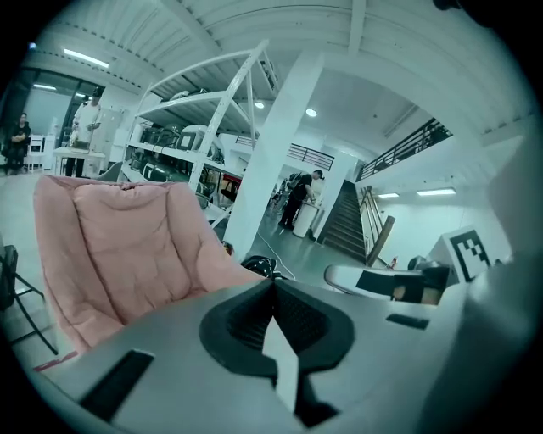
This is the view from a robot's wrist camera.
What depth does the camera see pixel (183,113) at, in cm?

90.9 centimetres

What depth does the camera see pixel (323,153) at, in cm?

619.5 centimetres

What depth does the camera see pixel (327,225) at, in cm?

276.6 centimetres

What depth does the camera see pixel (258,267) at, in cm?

107.6 centimetres

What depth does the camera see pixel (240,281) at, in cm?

52.4 centimetres

